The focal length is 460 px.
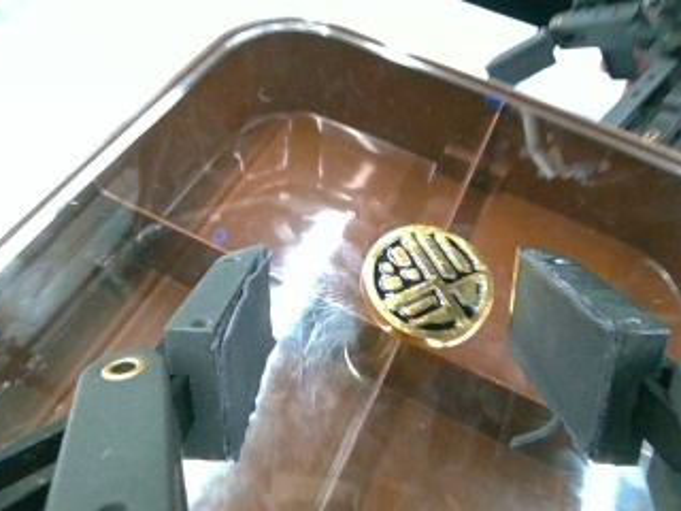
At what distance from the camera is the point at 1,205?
233 mm

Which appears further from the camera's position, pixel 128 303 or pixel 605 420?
pixel 128 303

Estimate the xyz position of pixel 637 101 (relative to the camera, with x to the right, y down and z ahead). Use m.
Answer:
(0.139, -0.072, 0.211)

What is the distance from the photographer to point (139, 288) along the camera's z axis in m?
0.211

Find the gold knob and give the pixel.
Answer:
[426, 284]

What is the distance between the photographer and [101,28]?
0.309m

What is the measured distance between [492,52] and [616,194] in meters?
0.169

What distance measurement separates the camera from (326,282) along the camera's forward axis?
21.9 cm

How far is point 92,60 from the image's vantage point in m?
0.293

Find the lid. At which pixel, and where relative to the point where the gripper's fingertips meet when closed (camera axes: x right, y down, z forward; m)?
(252,182), offset (-0.059, -0.046, 0.132)

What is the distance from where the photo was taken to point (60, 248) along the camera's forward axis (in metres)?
0.172

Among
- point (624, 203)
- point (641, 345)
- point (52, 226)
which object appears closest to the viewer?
point (641, 345)

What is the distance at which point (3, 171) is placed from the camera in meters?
0.243

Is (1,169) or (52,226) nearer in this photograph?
(52,226)

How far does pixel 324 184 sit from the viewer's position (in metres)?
0.248

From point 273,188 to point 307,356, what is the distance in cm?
9.2

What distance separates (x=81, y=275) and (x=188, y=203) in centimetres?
6.2

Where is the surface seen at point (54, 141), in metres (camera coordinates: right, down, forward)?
(-0.158, -0.063, 0.257)

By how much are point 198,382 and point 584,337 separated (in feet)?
0.206
